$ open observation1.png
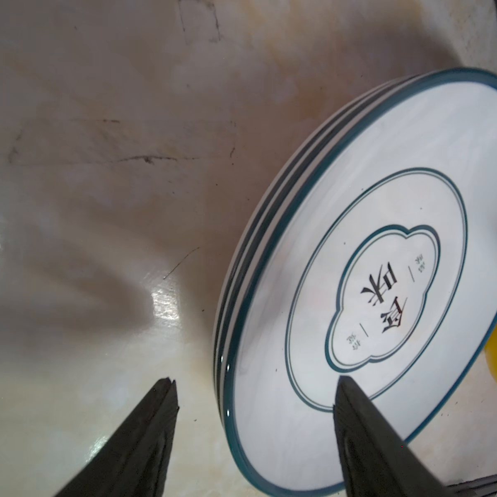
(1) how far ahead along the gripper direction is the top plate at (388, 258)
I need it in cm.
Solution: Roughly 5.7 cm
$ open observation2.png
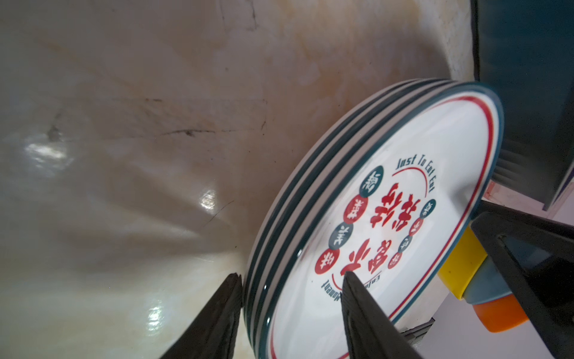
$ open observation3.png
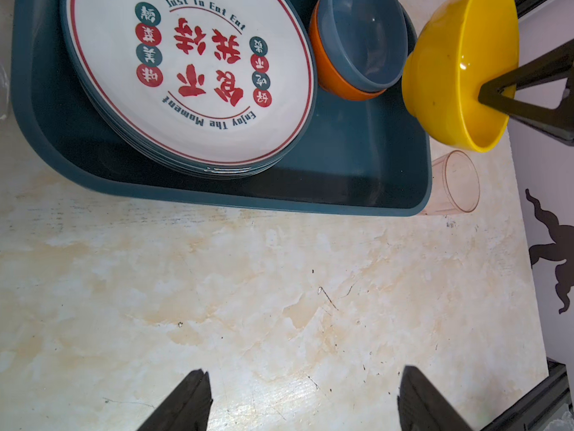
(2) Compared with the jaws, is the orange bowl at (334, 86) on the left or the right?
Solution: Right
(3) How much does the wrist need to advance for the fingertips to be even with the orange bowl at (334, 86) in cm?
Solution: Roughly 27.0 cm
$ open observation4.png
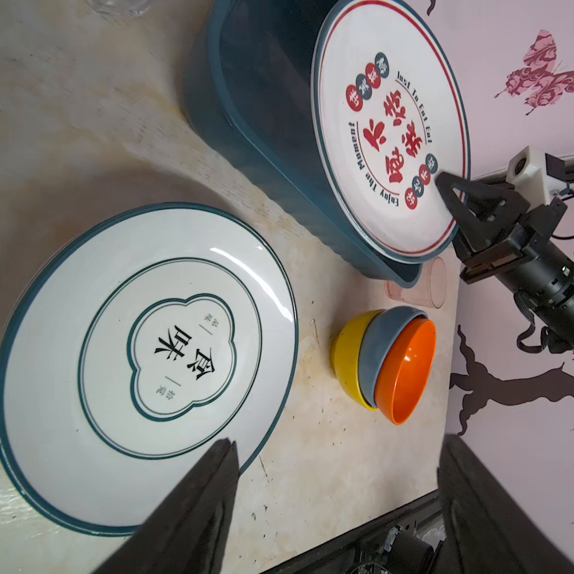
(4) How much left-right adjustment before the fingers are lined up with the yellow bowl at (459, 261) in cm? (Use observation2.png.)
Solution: Right: 20.6 cm
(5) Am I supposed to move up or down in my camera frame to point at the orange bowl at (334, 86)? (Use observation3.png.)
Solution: Up
